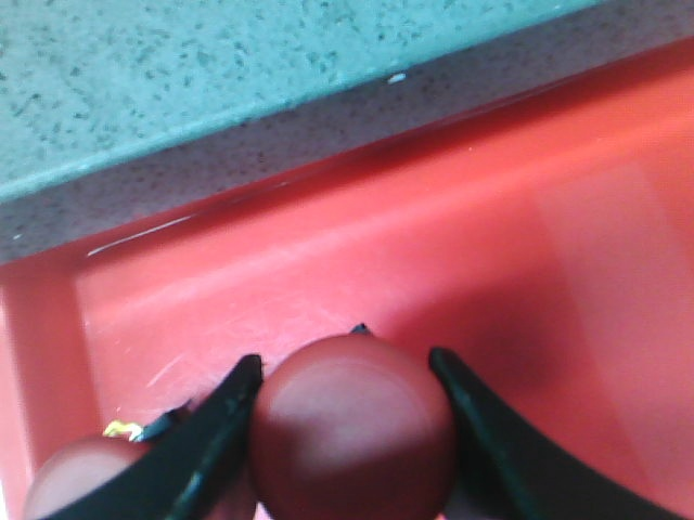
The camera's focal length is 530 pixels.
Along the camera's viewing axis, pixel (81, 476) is 12.5cm out.
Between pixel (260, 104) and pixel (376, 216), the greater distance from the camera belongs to pixel (376, 216).
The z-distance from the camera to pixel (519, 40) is 13.0cm.
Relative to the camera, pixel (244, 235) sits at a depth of 21.5cm.
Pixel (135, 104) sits 12.7cm from the camera.
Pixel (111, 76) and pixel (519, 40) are 9.9cm apart.
